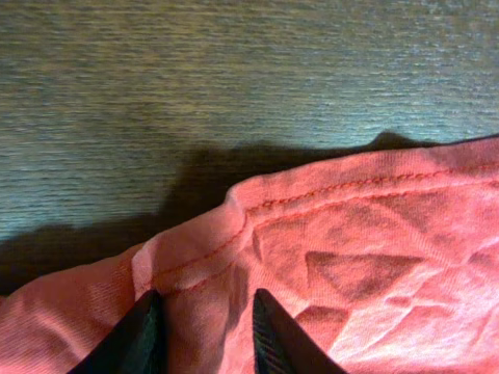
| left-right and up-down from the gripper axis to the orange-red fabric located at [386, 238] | Right 0.06 m / up 0.01 m. |
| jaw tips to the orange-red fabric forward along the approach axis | 0.02 m. |
